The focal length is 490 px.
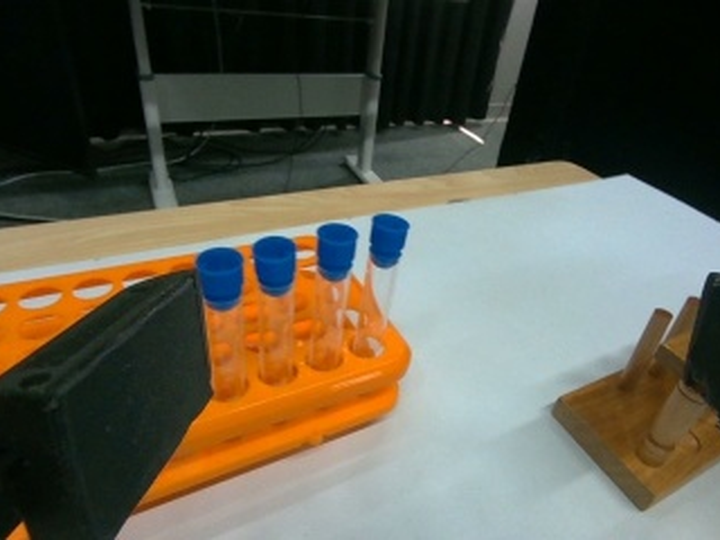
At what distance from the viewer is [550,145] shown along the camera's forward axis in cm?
147.2

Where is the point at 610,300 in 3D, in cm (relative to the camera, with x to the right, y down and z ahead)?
(20.3, 2.5, 37.8)

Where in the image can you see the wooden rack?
(655, 415)

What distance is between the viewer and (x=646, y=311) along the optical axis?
0.369 meters

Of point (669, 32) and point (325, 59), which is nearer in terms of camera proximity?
point (669, 32)

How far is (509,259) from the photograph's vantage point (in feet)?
1.352

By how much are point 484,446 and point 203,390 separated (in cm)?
20.8

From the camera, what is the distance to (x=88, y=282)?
0.870 feet

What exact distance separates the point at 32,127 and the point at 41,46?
27.5 cm

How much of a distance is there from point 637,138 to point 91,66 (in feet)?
5.993

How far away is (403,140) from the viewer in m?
2.323

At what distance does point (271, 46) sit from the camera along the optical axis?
1.905 m

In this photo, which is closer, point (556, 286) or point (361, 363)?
point (361, 363)

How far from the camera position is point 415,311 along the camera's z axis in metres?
0.344

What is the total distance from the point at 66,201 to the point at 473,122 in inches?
77.69

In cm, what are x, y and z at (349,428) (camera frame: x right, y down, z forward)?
(-0.5, 8.4, 25.9)

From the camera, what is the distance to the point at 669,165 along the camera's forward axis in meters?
1.081

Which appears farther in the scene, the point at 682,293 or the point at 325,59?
the point at 325,59
